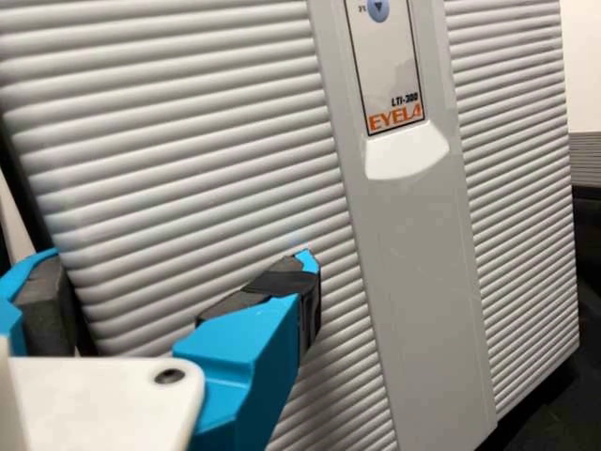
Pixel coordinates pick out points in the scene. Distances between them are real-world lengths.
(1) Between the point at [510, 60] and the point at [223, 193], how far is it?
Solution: 0.197 meters
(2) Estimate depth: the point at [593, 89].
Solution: 0.618 meters
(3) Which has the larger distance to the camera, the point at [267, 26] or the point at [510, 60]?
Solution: the point at [510, 60]
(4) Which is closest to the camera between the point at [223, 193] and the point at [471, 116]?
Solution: the point at [223, 193]
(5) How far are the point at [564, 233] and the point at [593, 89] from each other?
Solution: 0.451 meters
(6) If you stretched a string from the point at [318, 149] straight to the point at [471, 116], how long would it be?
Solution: 0.109 meters
